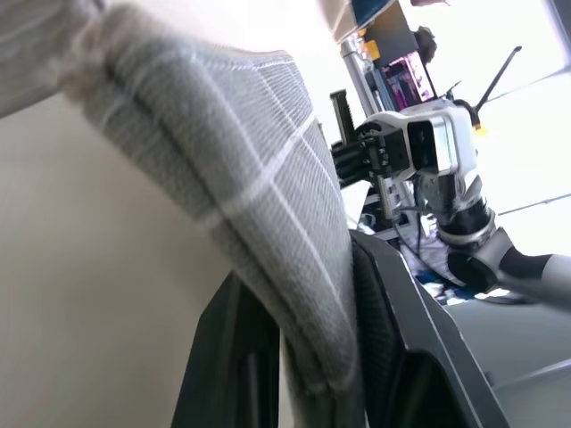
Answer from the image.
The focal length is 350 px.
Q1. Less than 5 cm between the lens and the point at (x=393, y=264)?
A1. No.

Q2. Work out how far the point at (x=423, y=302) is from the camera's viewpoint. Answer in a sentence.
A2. It's roughly 6.2 cm from the lens.

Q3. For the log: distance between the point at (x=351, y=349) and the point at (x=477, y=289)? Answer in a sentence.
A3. My estimate is 42.1 cm.

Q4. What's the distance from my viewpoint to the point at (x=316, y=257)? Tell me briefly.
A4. Maybe 6.2 cm.

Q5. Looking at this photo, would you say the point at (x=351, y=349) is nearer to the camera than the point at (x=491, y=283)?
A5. Yes.

